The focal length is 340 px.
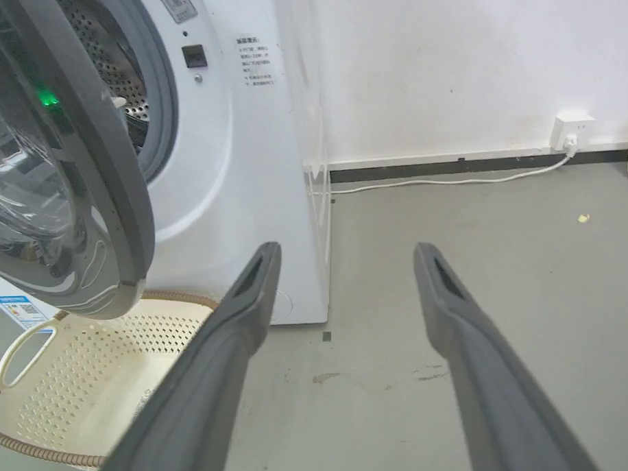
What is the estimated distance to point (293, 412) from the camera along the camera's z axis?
21.06 inches

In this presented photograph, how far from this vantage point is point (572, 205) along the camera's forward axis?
0.821m

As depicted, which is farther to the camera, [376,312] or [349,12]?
[349,12]

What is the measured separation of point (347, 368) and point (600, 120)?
0.978 meters

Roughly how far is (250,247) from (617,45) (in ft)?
3.319

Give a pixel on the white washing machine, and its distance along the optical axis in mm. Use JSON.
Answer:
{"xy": [223, 161], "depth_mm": 432}

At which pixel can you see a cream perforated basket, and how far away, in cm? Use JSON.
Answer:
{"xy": [18, 428], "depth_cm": 45.6}

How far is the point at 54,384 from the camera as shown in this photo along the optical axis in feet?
1.754

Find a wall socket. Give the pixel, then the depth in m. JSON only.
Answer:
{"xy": [572, 129], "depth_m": 0.863}

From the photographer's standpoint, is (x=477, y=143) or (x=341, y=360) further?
(x=477, y=143)

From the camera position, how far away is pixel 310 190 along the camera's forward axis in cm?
48.8

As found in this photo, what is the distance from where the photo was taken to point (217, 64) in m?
0.365

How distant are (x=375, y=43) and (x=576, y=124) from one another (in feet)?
1.958

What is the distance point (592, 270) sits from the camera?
65.5 centimetres

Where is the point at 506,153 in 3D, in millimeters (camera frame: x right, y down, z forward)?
(560, -241, 936)

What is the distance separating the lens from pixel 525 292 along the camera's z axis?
641 mm

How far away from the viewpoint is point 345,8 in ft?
2.488

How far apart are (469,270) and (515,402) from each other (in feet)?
2.348

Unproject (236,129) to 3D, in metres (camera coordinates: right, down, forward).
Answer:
(-0.088, -0.122, 0.390)

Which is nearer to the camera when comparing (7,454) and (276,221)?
(276,221)
